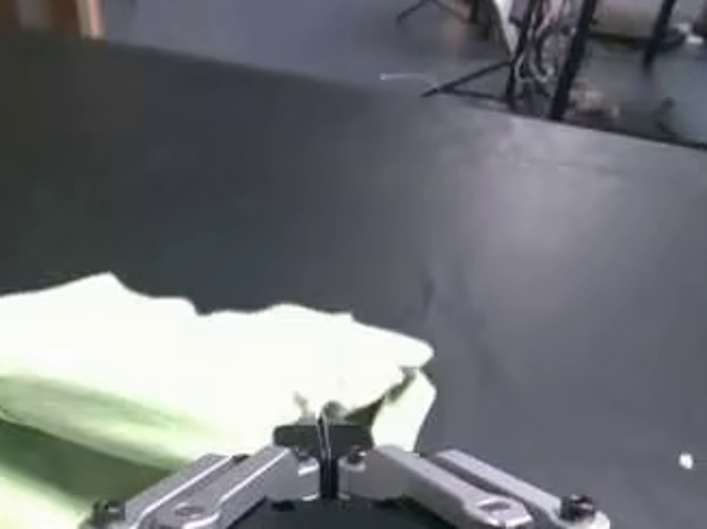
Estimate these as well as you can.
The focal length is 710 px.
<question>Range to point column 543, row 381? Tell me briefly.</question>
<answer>It's 33.0 centimeters away.</answer>
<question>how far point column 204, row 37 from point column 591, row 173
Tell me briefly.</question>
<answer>The distance is about 265.2 centimeters.</answer>
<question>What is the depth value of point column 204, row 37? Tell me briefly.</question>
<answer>Its depth is about 287.5 centimeters.</answer>
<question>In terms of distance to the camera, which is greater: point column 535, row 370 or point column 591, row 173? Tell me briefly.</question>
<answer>Point column 591, row 173 is the farther one.</answer>
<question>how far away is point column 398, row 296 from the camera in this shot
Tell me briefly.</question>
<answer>It's 36.6 centimeters away.</answer>
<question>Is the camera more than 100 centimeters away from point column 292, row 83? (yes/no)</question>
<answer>no</answer>
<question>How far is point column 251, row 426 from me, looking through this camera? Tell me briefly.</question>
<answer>The camera is 24.3 centimeters from point column 251, row 426.</answer>
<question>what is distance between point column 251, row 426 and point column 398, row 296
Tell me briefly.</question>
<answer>Approximately 14.1 centimeters.</answer>
